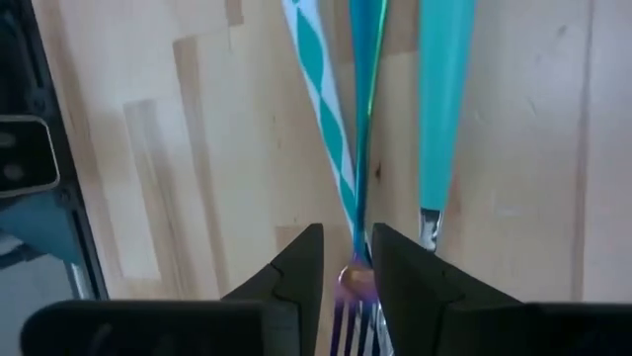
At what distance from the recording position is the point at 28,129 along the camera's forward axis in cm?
18.5

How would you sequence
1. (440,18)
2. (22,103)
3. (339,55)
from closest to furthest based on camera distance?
1. (440,18)
2. (339,55)
3. (22,103)

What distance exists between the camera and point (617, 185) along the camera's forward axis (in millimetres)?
116

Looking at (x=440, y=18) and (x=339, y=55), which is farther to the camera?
(x=339, y=55)

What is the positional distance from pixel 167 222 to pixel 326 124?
0.119m

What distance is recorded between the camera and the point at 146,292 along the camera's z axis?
212 mm

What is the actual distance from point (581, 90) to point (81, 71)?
0.251 m

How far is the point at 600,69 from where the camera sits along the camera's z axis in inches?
4.38

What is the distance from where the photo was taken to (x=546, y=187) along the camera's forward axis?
0.124 metres

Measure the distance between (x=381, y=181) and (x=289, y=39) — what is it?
0.077 meters

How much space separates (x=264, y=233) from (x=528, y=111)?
5.18 inches

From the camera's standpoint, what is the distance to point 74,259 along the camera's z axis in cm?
23.0

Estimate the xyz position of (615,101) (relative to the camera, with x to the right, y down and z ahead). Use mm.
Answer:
(105, -28, 112)

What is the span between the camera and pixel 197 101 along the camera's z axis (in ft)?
0.553

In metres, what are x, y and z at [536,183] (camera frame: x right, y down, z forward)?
(0.086, 0.001, 0.125)

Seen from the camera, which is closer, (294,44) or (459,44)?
(459,44)

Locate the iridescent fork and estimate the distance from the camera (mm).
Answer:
[357, 282], 155 mm

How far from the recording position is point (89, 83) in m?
0.191
